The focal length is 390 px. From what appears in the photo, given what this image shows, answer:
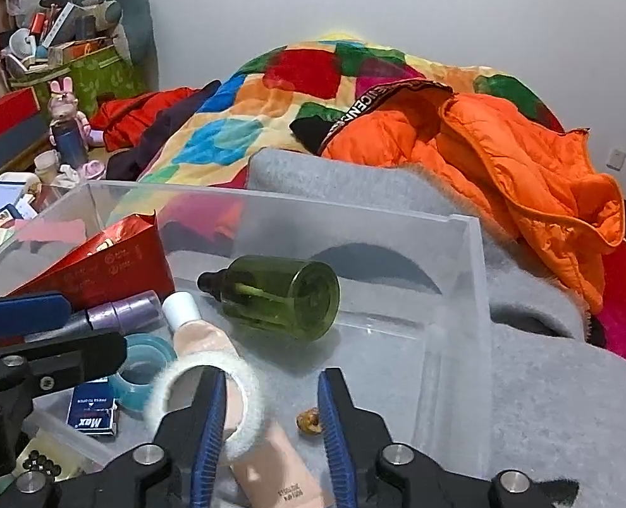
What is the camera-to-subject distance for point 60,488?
0.186 feet

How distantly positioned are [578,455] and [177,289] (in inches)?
10.43

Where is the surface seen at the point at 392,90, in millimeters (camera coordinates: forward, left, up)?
(471, -107, 212)

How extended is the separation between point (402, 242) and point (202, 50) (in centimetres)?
176.3

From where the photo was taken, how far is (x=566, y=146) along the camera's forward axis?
0.48 metres

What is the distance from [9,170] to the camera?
35.36 inches

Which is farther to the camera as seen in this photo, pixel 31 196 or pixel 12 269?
pixel 31 196

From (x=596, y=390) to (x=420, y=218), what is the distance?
6.09 inches

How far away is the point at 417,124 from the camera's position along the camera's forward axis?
17.57 inches

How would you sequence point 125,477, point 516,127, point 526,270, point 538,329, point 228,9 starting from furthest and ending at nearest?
point 228,9
point 516,127
point 526,270
point 538,329
point 125,477

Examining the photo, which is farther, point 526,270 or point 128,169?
point 128,169

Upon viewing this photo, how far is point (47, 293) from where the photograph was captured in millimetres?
151

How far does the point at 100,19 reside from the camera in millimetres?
1347

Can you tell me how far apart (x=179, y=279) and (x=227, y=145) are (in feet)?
1.32

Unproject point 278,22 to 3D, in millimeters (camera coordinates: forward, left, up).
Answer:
(1450, 118, 989)

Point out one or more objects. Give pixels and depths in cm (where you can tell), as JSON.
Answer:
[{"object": "fuzzy white ring", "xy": [252, 402]}, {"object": "grey blanket", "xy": [559, 403], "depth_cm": 17.3}]

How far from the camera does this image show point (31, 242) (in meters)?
0.20

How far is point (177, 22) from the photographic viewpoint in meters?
1.50
